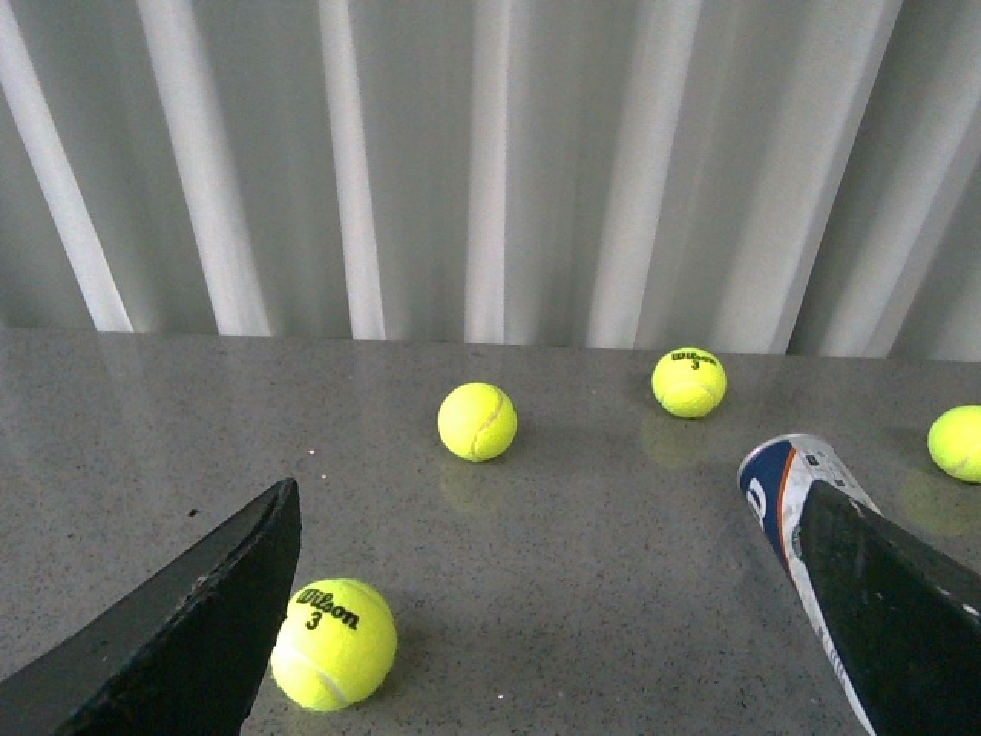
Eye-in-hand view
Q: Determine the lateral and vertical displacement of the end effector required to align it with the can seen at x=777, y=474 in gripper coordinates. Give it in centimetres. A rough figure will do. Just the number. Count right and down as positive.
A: +18, +18
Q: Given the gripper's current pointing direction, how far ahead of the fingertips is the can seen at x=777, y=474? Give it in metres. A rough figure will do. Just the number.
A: 0.23
